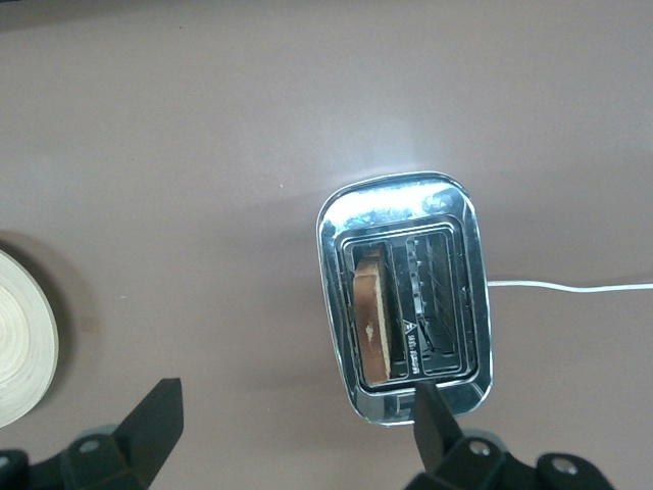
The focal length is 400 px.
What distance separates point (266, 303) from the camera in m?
0.578

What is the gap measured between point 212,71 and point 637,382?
742 millimetres

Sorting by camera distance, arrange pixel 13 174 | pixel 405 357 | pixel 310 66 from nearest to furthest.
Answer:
pixel 405 357
pixel 310 66
pixel 13 174

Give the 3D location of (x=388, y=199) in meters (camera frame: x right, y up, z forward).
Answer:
(0.054, 0.043, 0.364)

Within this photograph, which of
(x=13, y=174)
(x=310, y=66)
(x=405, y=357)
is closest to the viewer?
(x=405, y=357)

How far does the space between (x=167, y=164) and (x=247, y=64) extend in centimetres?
17.6

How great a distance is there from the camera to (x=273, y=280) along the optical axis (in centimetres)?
57.2

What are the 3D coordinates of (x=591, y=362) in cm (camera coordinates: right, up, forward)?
(37.9, -16.8, 56.5)

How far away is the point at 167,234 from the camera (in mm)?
570

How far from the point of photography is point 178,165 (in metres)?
0.553

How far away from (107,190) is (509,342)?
620mm

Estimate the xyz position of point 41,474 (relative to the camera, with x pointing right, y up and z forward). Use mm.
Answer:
(-75, -59, 102)

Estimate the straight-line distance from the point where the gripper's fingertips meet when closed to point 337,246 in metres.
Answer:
0.222

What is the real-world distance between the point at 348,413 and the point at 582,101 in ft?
1.783

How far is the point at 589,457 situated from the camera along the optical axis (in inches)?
23.19

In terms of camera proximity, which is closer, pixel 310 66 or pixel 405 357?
pixel 405 357

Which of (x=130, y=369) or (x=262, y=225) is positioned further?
(x=130, y=369)

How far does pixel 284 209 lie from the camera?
0.554 metres

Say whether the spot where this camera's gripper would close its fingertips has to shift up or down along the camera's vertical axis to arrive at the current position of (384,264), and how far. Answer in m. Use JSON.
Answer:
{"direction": "up", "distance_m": 0.042}

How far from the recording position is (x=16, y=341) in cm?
59.4

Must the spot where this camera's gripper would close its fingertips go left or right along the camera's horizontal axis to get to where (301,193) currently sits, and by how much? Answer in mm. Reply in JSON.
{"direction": "left", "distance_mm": 28}

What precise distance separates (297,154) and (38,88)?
0.376 m

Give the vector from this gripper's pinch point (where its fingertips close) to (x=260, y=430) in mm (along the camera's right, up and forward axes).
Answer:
(-96, -226, 449)

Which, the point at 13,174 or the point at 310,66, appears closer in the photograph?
the point at 310,66

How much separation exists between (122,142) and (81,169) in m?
0.076

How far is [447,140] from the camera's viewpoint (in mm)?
527

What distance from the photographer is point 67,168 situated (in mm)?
563
